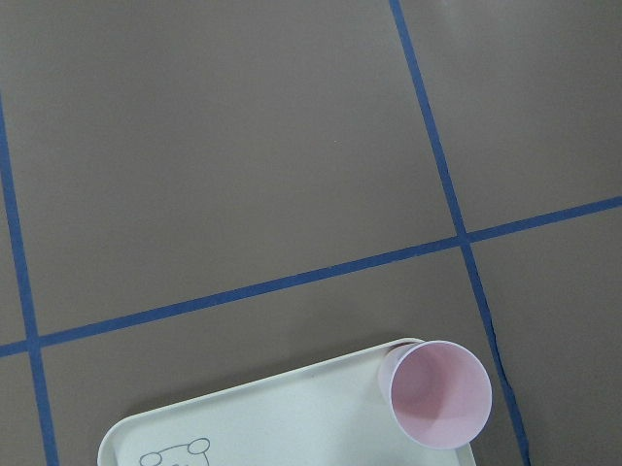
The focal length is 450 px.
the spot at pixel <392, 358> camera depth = 0.376 m.
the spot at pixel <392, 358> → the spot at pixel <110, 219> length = 0.279 m.
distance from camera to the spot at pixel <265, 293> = 0.412 m.
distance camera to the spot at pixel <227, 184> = 0.425 m.
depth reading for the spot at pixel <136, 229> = 0.412 m.
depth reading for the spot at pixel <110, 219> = 0.412 m.
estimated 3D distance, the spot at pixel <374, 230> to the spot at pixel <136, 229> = 0.220 m.
